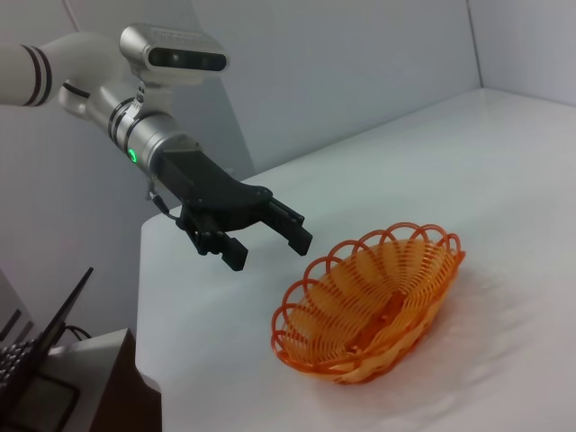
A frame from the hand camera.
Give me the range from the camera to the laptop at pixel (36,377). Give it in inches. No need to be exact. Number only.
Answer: 33
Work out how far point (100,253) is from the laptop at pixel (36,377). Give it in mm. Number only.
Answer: 400
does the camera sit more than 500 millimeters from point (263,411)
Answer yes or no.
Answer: no
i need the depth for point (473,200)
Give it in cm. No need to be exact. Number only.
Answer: 56
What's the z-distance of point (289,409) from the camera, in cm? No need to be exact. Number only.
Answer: 38
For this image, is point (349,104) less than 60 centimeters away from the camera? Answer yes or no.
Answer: no
